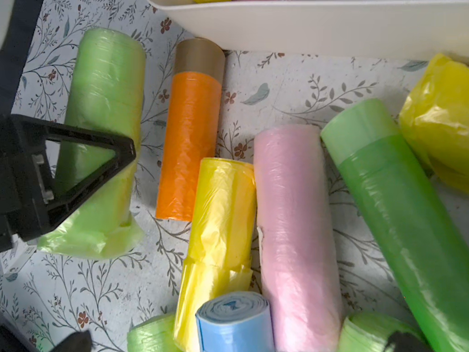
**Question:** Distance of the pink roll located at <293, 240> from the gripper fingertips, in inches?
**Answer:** 3.8 in

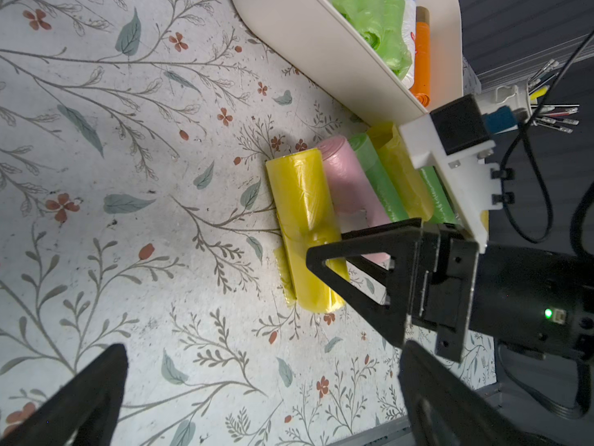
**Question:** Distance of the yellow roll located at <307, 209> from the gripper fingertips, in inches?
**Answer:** 5.5 in

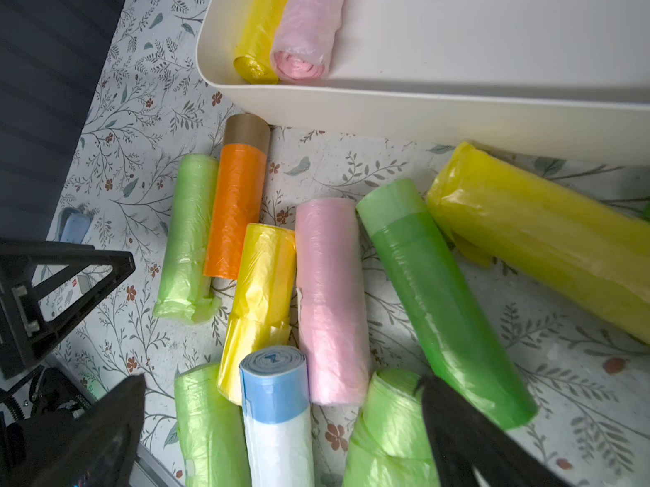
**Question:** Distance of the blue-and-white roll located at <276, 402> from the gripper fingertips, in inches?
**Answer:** 3.7 in

